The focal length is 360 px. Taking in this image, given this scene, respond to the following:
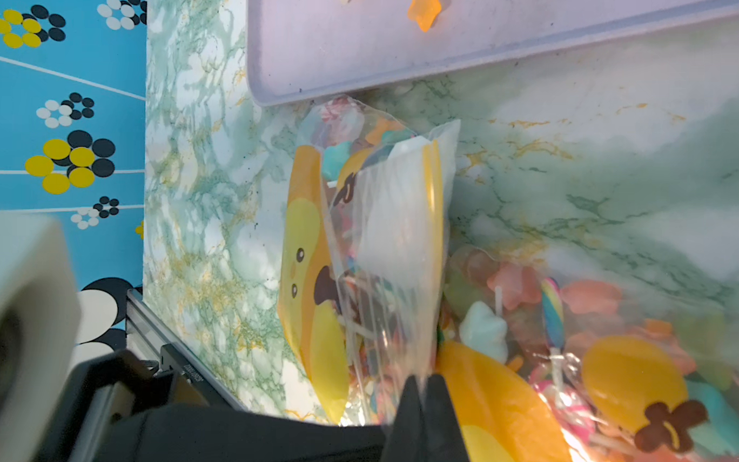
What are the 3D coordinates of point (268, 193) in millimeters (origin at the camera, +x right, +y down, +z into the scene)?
(-82, -32, 315)

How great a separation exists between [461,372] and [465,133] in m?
0.101

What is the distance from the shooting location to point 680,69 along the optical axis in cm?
10.9

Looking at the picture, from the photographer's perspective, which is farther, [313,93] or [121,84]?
[121,84]

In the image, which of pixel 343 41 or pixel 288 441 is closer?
pixel 288 441

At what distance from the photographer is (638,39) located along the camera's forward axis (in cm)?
11.7

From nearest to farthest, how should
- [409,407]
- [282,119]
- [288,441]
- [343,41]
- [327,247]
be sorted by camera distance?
[409,407] < [288,441] < [327,247] < [343,41] < [282,119]

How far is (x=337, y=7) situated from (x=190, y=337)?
39.0 centimetres

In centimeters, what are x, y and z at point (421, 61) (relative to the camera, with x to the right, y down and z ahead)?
(2.9, -8.7, 18.7)

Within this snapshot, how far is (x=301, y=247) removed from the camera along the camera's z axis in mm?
209

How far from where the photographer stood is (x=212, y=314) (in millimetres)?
417

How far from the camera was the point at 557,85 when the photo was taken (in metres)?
0.139

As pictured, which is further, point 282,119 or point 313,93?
point 282,119

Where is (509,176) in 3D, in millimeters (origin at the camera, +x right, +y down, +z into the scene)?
(65, -23, 158)

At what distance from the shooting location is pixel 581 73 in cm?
13.2

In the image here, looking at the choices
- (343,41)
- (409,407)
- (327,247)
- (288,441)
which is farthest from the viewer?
(343,41)

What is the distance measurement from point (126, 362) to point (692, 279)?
194 mm

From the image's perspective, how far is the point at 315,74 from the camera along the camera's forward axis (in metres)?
0.255

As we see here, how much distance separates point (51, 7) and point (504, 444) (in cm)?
74.5

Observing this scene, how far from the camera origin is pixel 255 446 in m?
0.107

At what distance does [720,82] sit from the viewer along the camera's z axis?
102mm

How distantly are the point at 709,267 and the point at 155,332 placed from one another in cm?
60.9

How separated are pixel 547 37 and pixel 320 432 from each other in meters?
0.159
